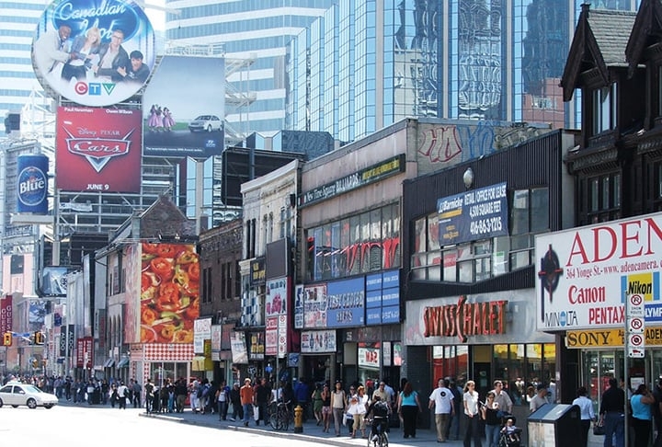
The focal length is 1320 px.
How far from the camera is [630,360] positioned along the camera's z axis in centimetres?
2933

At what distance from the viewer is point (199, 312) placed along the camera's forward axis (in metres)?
74.8

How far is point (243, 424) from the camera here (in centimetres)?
4806

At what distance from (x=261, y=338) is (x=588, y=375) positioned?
27323mm

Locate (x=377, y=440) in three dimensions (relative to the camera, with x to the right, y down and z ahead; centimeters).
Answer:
(112, 524, 3203)

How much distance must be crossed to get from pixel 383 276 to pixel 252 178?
69.0ft

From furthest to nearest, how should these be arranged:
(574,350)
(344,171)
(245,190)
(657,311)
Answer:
(245,190), (344,171), (574,350), (657,311)

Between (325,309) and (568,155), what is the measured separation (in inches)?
725

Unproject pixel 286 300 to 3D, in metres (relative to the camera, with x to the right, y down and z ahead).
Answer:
(-1.78, 3.06, 52.78)

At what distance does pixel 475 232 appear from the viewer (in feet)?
121

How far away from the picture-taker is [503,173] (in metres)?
35.3

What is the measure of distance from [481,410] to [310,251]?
21.6 meters

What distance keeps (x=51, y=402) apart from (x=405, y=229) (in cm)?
3234

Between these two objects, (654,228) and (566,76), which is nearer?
(654,228)

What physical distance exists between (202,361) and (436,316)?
1191 inches

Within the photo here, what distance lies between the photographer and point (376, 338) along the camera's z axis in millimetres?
44500

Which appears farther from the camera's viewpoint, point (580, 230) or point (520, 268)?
point (520, 268)

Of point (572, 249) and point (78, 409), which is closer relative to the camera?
point (572, 249)

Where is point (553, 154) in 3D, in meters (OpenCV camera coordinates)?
(5.52, -1.73, 32.88)

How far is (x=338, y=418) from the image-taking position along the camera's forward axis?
39.9m

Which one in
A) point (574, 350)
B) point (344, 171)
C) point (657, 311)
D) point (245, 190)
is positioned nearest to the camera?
point (657, 311)

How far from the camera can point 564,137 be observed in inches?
1283

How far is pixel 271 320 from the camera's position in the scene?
54719 mm
